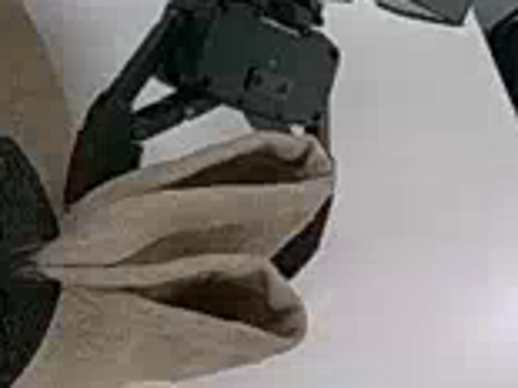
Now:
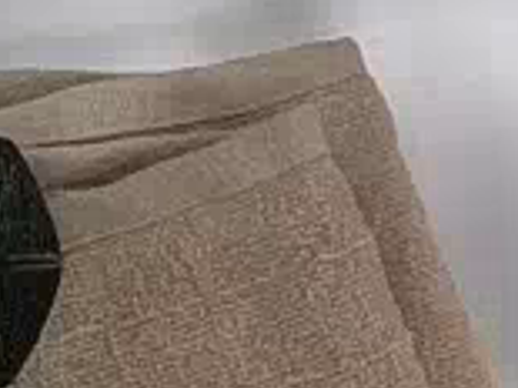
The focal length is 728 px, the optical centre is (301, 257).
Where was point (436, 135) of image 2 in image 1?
[79, 6]
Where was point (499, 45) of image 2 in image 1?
out of view
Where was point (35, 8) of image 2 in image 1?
out of view
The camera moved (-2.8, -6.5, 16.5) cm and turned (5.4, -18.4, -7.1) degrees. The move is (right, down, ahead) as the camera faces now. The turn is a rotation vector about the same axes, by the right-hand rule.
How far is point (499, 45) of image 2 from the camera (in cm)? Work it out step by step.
Match in image 1: out of view, so can't triangulate
Estimated depth: about 33.4 cm
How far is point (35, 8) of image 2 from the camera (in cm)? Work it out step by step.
Match in image 1: out of view, so can't triangulate
Estimated depth: about 24.0 cm
